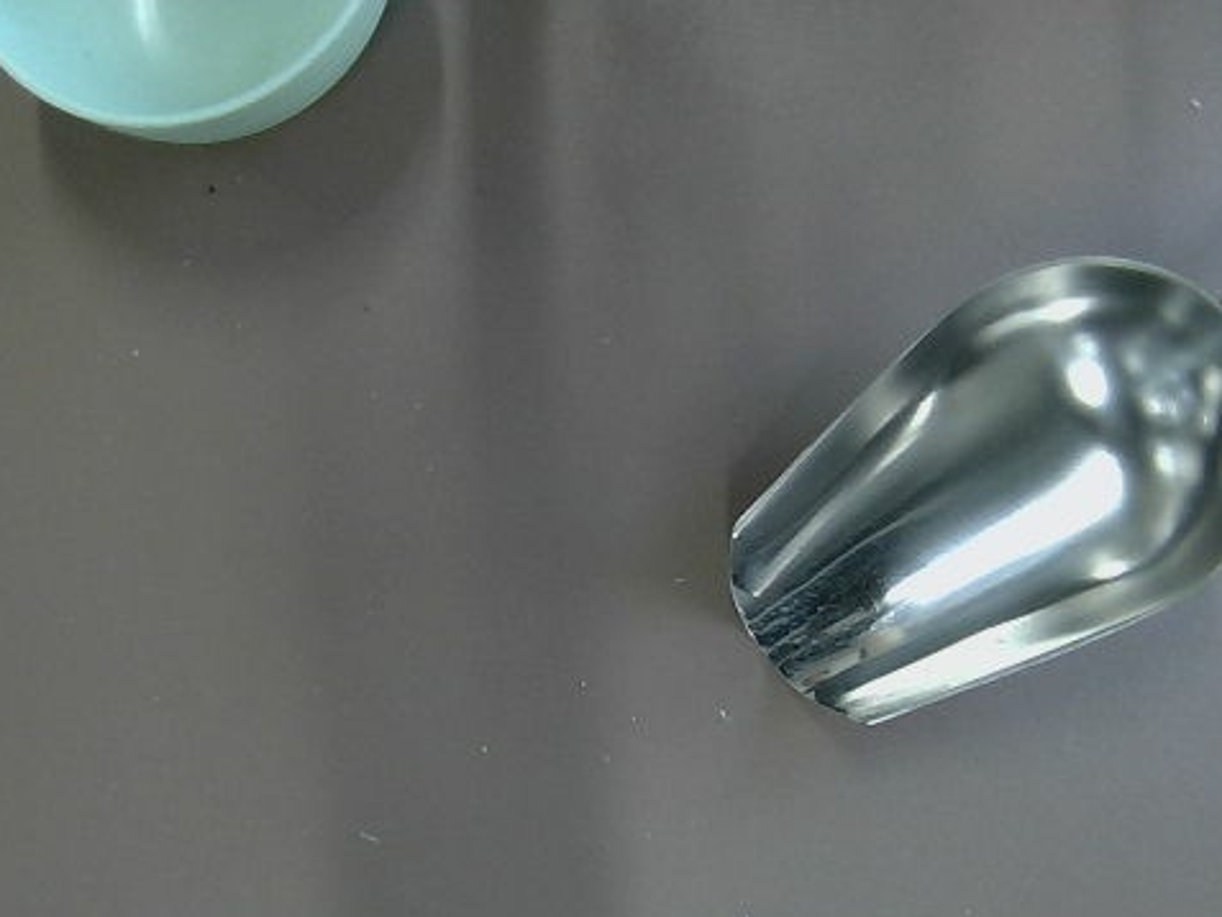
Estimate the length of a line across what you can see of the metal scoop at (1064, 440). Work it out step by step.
Physical size ≈ 10.0 cm
Edge pixels: (999, 282), (1139, 618)
Size in pixels = √((1139 - 999)² + (618 - 282)²) = 364 px
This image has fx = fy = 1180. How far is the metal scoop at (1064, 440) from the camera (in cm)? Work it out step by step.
Distance from the camera = focal length × physical size / size in pixels = 1180 × 10.0 / 364 = 32.4 cm
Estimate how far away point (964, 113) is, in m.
0.353
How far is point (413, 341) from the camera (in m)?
0.374
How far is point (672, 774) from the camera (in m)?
0.363
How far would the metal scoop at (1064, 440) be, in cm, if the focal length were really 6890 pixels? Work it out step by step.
Distance from the camera = focal length × physical size / size in pixels = 6890 × 10.0 / 364 = 189.3 cm
